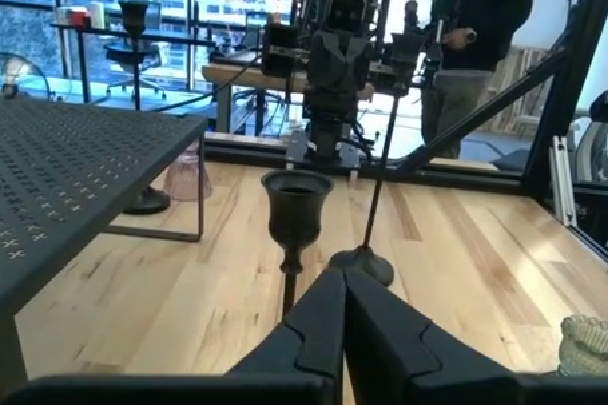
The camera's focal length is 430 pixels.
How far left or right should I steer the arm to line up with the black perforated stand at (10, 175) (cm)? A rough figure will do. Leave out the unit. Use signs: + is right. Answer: -19
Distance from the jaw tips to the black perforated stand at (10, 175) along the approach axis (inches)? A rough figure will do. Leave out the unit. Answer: 6
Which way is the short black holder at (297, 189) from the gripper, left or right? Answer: left
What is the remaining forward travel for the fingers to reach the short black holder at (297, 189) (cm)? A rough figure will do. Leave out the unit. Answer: 10
